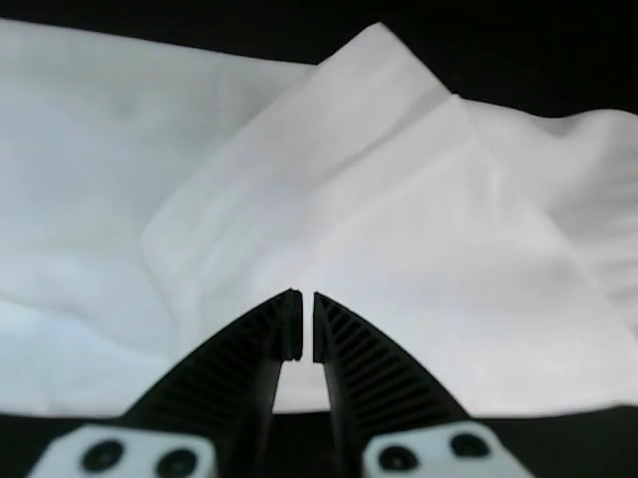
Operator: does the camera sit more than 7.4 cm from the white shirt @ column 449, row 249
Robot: Yep.
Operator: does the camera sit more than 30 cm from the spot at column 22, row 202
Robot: Nope.
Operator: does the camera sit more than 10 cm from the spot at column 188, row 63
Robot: Yep.
